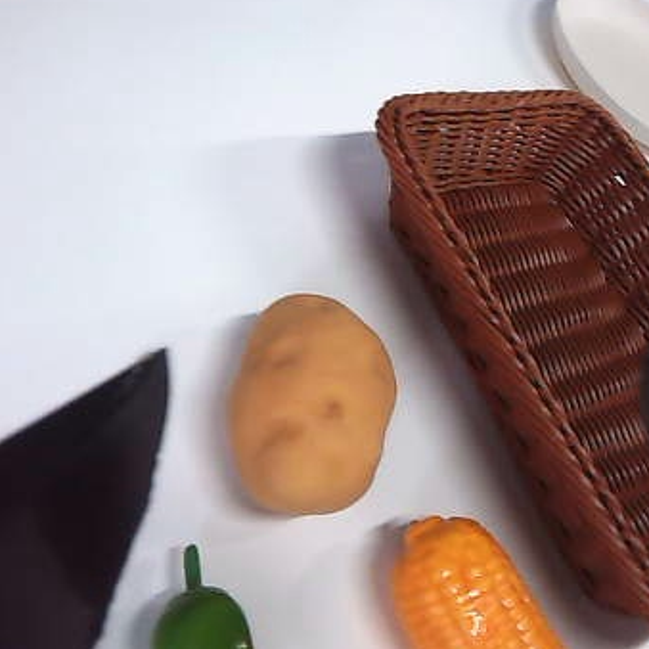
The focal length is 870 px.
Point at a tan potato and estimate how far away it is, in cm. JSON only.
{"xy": [311, 406], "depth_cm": 31.8}
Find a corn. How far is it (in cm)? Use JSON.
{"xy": [464, 604], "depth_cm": 31.8}
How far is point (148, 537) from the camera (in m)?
0.328
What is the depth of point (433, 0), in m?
0.675
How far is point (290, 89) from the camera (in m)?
0.526
